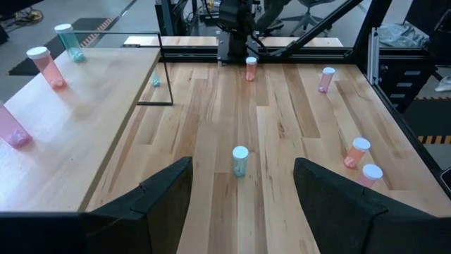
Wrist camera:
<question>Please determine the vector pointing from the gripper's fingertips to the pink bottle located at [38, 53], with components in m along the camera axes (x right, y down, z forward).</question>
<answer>(-0.296, -0.133, 0.232)</answer>
